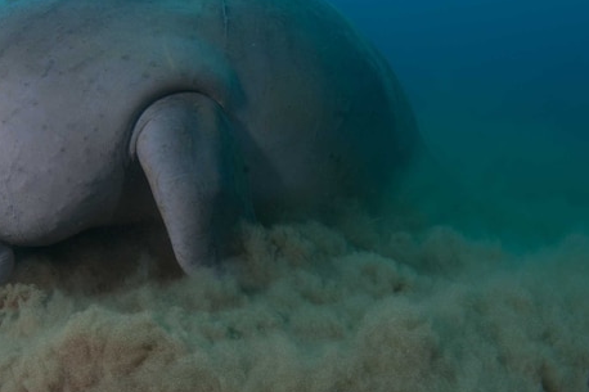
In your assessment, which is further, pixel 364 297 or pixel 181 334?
pixel 364 297

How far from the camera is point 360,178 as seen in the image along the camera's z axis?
5.33m

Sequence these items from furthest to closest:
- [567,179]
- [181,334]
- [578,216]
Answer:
1. [567,179]
2. [578,216]
3. [181,334]

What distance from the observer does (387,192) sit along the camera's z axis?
18.7 ft

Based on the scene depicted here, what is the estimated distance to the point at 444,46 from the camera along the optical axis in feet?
183

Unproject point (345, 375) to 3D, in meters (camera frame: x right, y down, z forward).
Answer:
(0.19, 0.69, 2.79)

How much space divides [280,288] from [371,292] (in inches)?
19.4

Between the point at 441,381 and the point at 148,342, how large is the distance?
3.84 feet

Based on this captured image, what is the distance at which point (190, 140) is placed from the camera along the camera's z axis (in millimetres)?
3886

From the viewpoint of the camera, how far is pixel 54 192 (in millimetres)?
3712

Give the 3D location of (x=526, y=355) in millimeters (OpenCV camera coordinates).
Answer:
(950, 662, 3122)

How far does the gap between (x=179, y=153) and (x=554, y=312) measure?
2.00 metres

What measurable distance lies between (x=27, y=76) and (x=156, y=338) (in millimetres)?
1754

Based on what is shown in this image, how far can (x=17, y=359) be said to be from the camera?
9.88ft

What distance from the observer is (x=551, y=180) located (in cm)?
1001

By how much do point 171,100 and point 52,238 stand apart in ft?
3.41

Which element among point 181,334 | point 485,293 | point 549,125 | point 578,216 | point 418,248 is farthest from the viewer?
point 549,125

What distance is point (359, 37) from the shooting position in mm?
5564

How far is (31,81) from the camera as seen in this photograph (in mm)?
3752

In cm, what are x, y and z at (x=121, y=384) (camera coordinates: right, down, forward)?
(-70, 77, 281)

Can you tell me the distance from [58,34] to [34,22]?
0.64 ft

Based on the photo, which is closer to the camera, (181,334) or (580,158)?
(181,334)

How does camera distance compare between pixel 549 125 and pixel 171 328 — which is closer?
pixel 171 328
